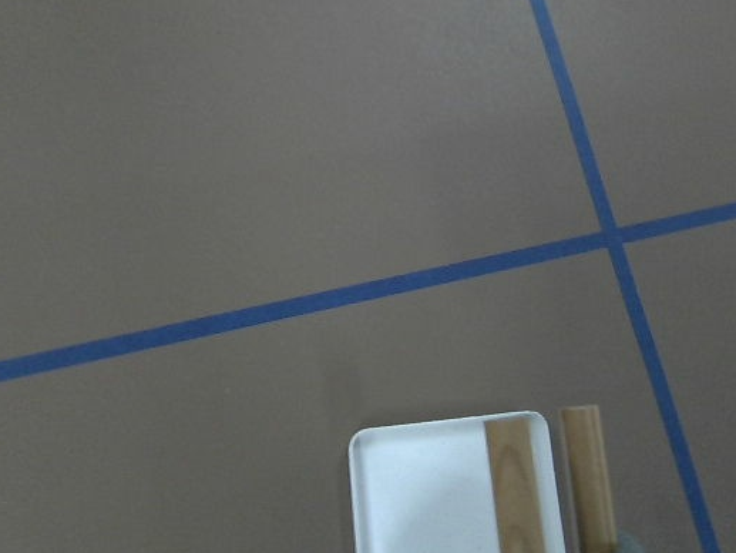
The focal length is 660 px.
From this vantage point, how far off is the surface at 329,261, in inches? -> It's roughly 14.2 inches from the lens.
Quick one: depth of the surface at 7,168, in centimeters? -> Around 34.3 centimeters.
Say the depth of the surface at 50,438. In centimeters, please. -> I'd say 31.6 centimeters.
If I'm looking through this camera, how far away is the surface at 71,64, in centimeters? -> Roughly 36.2 centimeters from the viewpoint.
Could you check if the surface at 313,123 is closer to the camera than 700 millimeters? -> yes
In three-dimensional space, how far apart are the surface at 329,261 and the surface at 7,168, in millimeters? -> Somewhere around 172 millimeters.
